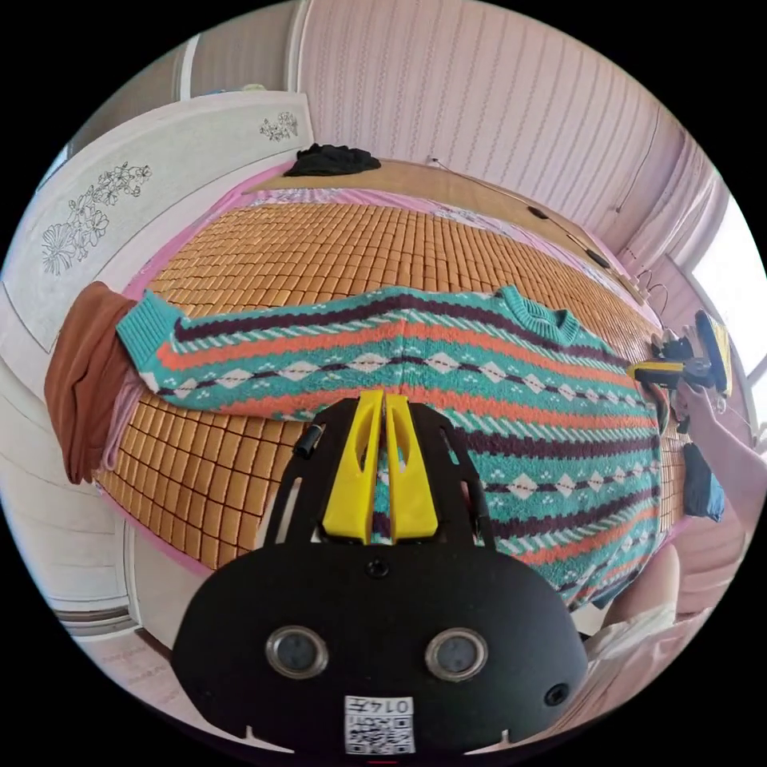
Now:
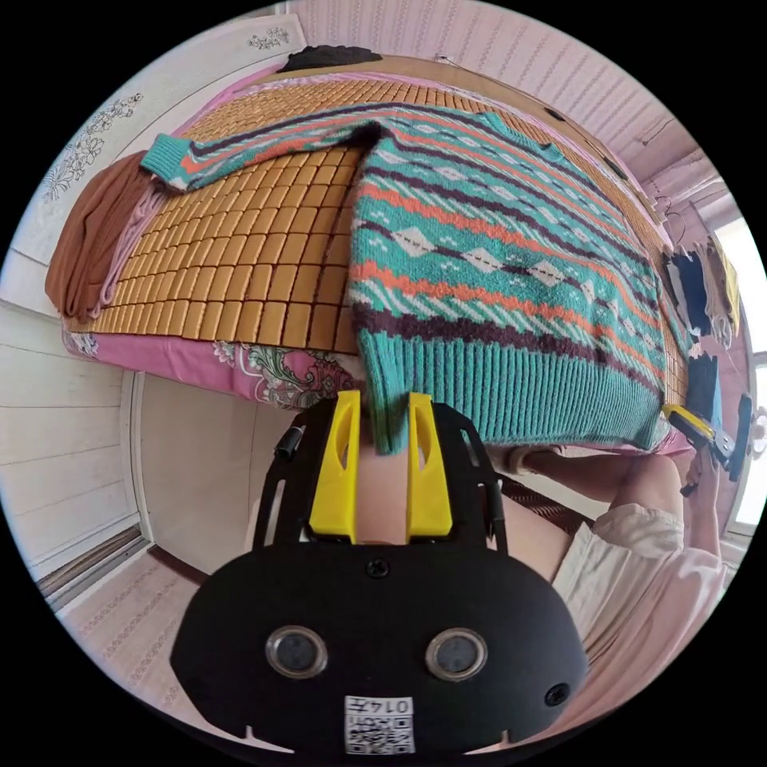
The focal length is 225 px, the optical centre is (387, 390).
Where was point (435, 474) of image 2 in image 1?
moved
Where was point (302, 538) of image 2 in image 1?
on the gripper
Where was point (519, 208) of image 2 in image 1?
[528, 441]
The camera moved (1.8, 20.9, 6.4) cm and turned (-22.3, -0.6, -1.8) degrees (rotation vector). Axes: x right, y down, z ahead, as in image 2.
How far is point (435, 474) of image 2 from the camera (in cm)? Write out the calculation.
Same point in image 1: it moved, so can't triangulate
Estimated depth ≈ 7.7 cm
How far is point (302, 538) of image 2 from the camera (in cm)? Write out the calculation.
Same point in image 1: it moves with the camera, so can't triangulate
Estimated depth ≈ 5.6 cm
